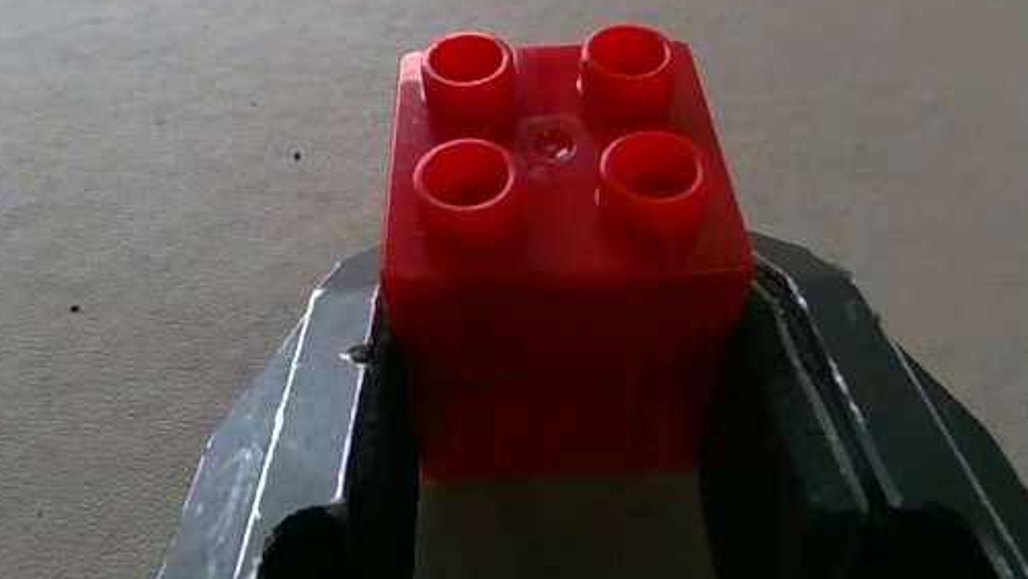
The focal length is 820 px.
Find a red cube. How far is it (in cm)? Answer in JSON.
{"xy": [569, 259], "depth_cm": 6.7}
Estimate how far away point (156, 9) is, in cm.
14.5
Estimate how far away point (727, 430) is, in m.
0.074
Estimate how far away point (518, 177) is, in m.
0.069
